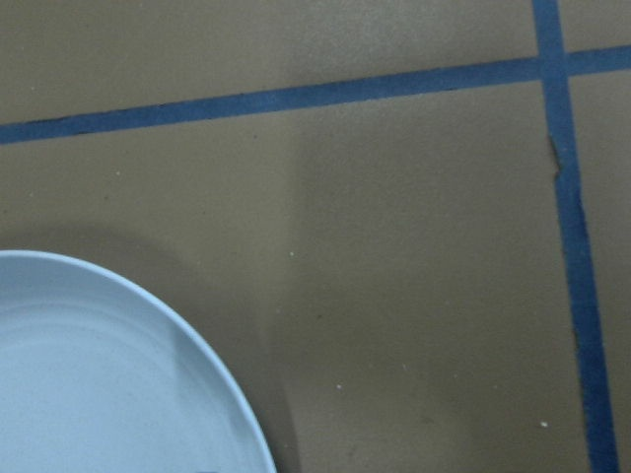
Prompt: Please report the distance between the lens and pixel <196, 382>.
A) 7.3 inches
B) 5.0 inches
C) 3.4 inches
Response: A)

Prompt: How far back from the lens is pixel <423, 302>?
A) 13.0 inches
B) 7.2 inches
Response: B)

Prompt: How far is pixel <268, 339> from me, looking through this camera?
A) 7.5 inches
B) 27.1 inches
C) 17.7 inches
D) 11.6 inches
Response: A)

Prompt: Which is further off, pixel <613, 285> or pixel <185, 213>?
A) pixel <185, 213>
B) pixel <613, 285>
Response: A)

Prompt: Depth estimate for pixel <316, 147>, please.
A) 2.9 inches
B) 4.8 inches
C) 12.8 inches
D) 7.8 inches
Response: D)

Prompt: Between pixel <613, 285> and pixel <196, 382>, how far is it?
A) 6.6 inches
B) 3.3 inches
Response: A)

